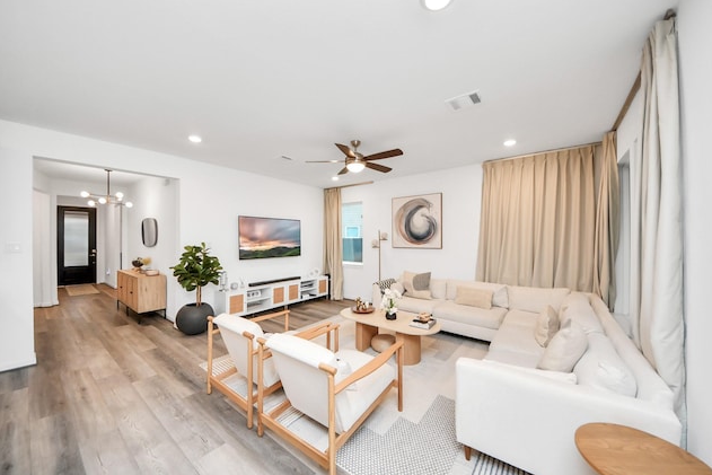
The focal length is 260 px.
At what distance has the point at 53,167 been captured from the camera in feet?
15.5

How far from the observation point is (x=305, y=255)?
604 cm

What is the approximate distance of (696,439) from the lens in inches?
50.1

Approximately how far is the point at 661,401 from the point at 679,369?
293 mm

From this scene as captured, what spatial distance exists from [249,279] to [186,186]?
6.34ft

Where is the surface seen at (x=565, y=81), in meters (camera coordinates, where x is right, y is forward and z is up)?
(1.68, 2.10, 1.25)

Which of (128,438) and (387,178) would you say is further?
(387,178)

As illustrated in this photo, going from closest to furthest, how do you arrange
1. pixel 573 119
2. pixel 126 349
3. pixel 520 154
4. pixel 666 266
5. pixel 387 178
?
pixel 666 266 → pixel 573 119 → pixel 126 349 → pixel 520 154 → pixel 387 178

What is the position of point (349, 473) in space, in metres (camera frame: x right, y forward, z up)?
(-0.04, 1.60, -1.45)

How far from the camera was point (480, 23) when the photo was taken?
1.52 m

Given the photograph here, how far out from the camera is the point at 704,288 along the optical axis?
4.06 feet

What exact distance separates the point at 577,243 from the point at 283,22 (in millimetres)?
4126

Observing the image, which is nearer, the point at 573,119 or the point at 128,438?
the point at 128,438

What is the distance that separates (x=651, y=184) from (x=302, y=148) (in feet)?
11.0

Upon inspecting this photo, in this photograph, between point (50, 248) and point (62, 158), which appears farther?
point (50, 248)

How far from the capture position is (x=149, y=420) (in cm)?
203

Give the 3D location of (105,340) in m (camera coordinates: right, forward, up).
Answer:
(-3.45, 3.55, -1.42)

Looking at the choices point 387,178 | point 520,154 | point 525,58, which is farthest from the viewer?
point 387,178

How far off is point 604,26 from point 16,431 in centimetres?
481

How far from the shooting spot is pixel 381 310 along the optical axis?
352cm

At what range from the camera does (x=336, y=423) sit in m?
1.69

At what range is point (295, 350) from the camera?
1627 millimetres

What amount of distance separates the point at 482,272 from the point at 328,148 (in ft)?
10.1
